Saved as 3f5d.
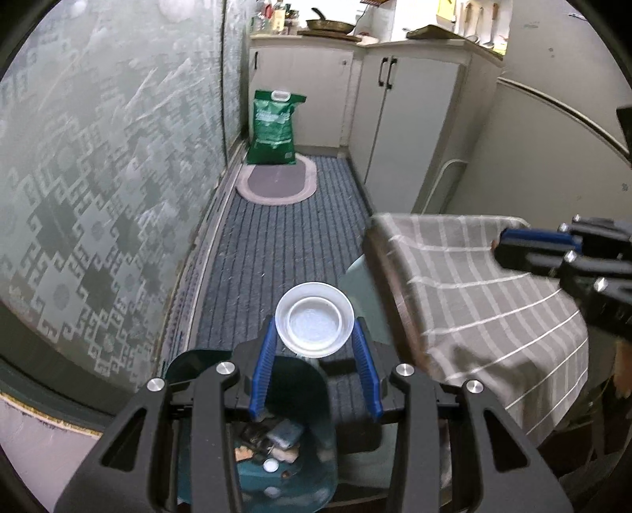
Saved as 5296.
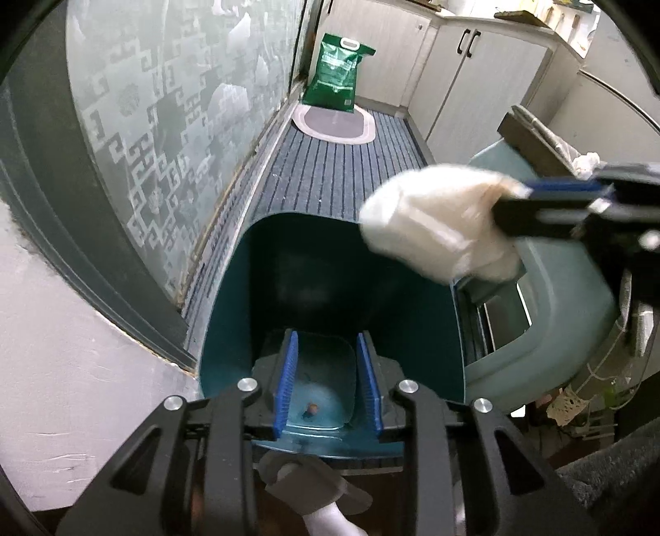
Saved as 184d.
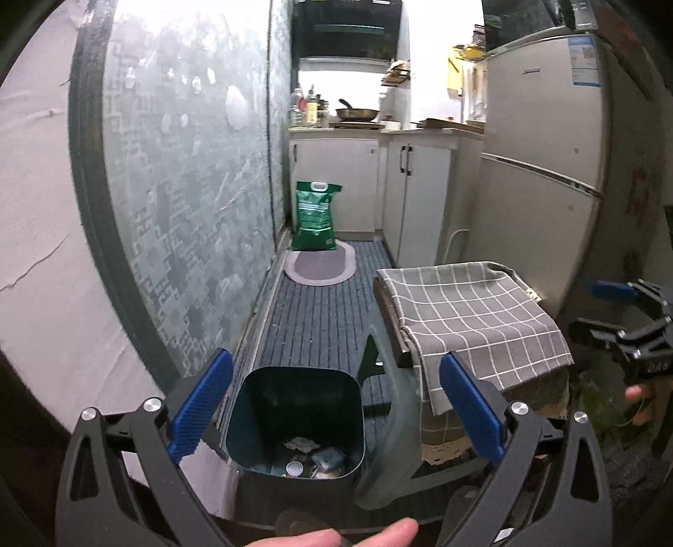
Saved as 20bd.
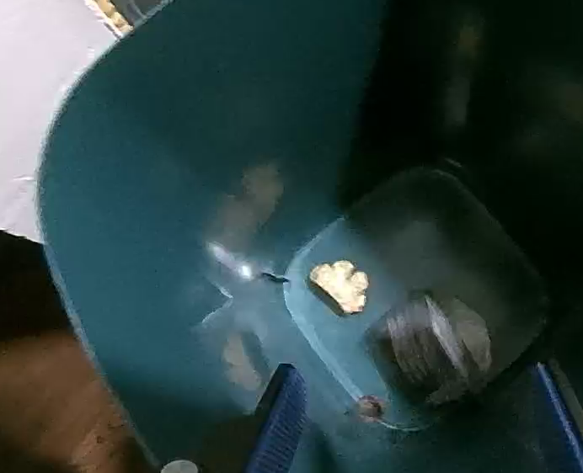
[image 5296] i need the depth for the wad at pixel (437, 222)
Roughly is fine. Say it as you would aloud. nine centimetres
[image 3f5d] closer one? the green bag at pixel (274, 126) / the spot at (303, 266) the spot at (303, 266)
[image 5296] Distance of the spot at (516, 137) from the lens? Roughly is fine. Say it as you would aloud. seventeen centimetres
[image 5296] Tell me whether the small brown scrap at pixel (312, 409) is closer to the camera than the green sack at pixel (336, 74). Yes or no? yes
